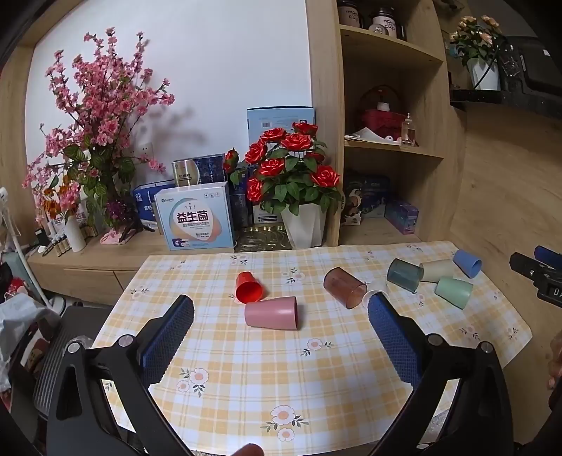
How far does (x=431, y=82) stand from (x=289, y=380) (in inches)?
40.07

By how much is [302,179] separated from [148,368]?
0.558m

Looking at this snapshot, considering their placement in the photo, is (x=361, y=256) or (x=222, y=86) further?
(x=222, y=86)

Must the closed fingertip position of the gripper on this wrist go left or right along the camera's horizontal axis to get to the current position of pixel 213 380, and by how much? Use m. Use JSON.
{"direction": "left", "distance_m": 0.123}

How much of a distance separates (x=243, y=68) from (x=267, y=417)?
1.126 m

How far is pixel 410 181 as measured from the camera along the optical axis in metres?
0.823

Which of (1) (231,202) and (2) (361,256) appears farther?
(1) (231,202)

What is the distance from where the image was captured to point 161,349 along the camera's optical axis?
71 mm

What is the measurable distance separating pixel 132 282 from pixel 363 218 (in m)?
0.989

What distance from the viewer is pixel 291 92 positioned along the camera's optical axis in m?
0.787

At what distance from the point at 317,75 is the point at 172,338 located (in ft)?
2.845

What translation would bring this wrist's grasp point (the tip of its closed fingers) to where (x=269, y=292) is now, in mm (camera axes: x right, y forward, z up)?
(-25, 412, -116)

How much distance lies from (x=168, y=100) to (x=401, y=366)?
35.16 inches

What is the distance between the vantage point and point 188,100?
777 millimetres

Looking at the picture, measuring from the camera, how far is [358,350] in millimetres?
366

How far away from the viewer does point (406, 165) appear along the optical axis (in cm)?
82.6

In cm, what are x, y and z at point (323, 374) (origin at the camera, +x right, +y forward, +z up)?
(8.0, 33.1, -25.9)

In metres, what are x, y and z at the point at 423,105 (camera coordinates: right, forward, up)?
(0.573, 0.607, 0.513)

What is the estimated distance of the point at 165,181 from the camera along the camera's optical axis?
915mm

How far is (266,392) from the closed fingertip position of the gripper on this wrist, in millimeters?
299

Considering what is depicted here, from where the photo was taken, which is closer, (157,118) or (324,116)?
(324,116)

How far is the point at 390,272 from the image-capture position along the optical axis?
1.715 feet

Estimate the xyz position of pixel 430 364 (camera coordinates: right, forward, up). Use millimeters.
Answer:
(54, 52, -47)

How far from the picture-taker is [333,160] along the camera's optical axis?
615 mm

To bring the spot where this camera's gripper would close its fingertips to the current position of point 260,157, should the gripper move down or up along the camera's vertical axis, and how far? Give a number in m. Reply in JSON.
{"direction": "up", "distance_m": 0.241}
